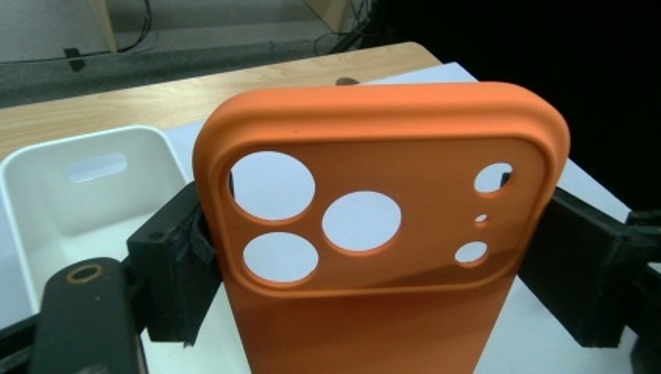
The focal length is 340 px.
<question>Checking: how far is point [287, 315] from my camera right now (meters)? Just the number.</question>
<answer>0.090</answer>
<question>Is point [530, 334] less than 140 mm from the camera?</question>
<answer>No.</answer>
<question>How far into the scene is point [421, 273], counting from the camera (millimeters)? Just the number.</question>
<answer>85</answer>
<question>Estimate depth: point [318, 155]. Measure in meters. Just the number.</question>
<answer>0.067</answer>
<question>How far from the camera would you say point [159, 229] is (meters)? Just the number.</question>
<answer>0.068</answer>
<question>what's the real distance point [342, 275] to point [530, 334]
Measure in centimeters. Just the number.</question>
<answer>35.2</answer>
